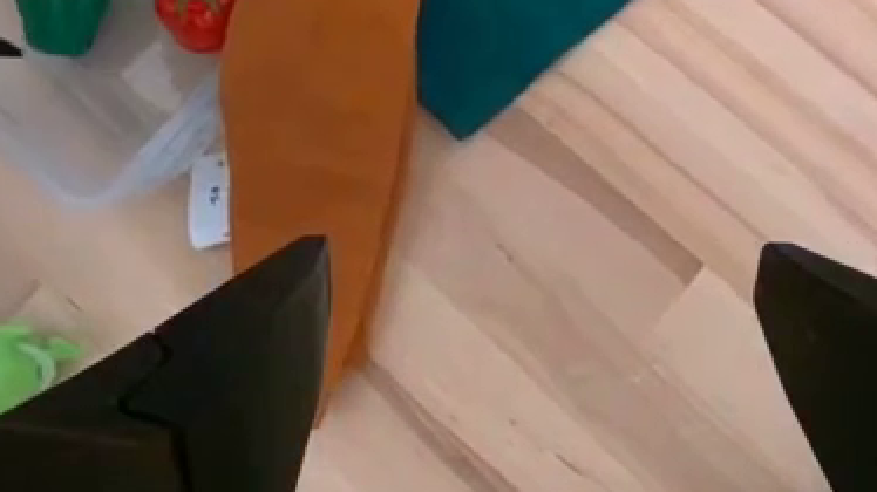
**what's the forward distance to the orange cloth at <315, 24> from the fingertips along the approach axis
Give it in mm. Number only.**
217

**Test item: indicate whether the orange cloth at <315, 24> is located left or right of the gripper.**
left

